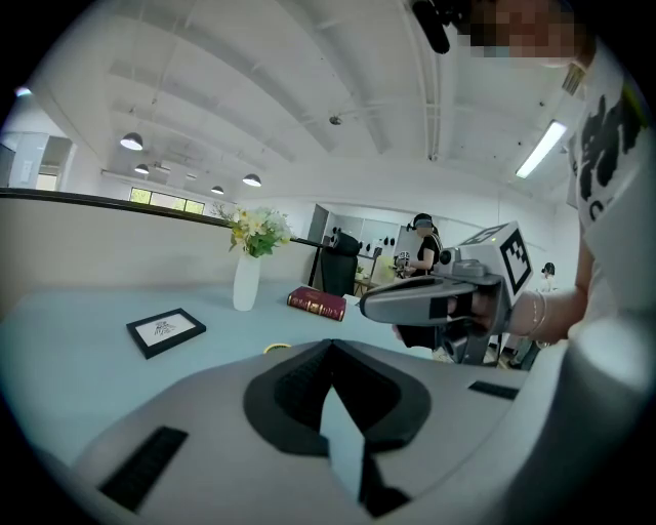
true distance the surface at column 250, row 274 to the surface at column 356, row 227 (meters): 5.13
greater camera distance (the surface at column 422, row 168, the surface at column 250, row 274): surface at column 422, row 168
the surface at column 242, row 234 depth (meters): 0.36
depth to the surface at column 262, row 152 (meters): 3.97
